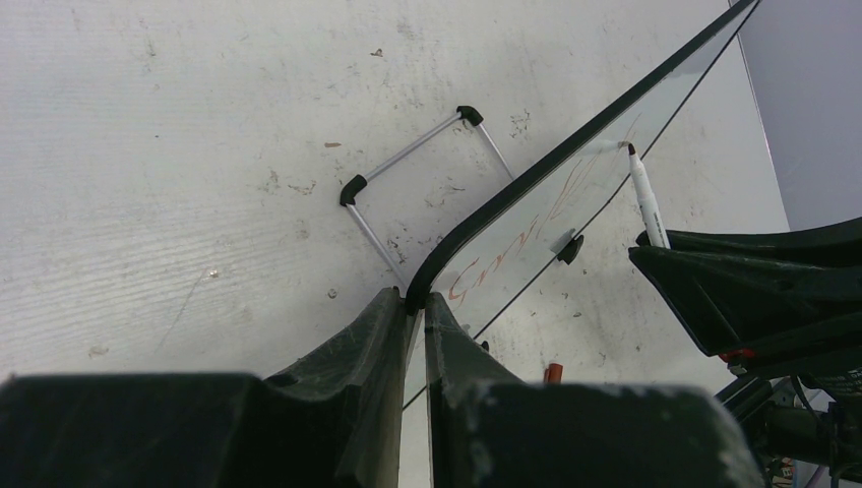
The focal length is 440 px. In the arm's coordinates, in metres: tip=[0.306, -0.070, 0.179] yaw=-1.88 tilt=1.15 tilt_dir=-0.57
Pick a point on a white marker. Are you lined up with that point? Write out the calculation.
White marker: pixel (648, 202)
Spot straight below the gripper: (293, 315)
Error right in the image ≈ 0.174 m
Error up in the image ≈ 0.069 m
Image right, in the arm's axes = (cos(yaw), sin(yaw)) = (cos(-1.88), sin(-1.88)) = (-0.304, -0.953)
Image up, in the arm's axes = (-sin(yaw), cos(yaw)) = (0.953, -0.304)
Move = error right · image right + error up · image up = 0.174 · (-0.304, -0.953) + 0.069 · (0.953, -0.304) = (0.013, -0.187) m
Target = tip + move = (0.306, -0.070) + (0.013, -0.187) = (0.319, -0.257) m
Distance to move = √(0.013² + (-0.187)²) = 0.187 m
Lined up (within 0.02 m)? 0.187 ≥ 0.02, so no
